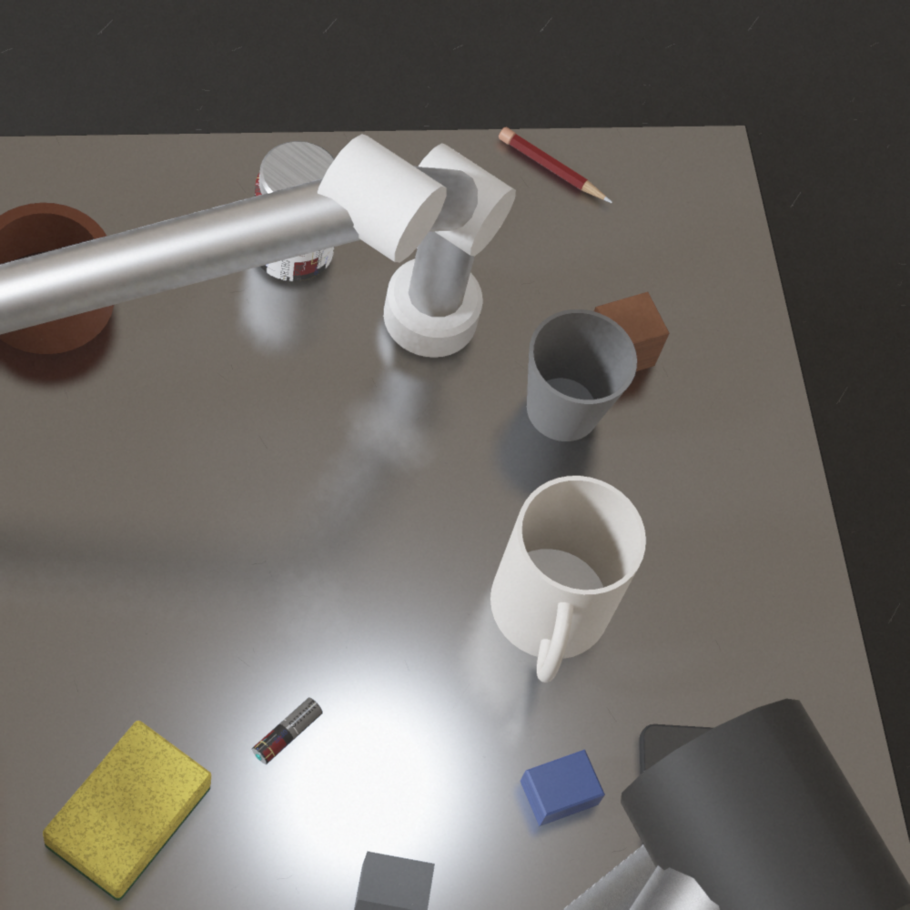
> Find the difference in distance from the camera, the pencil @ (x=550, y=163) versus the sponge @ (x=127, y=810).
That's about 0.29 m.
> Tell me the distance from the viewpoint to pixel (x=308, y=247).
The camera is 1.11 m from pixel (x=308, y=247).
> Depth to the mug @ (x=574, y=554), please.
Looks like 1.32 m.
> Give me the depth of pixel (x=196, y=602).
Depth: 1.27 m.
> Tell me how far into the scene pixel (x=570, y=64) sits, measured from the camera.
2.35 m.
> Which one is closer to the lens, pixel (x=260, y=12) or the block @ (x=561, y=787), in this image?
Should be the block @ (x=561, y=787).
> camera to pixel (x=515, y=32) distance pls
Looks like 2.36 m.
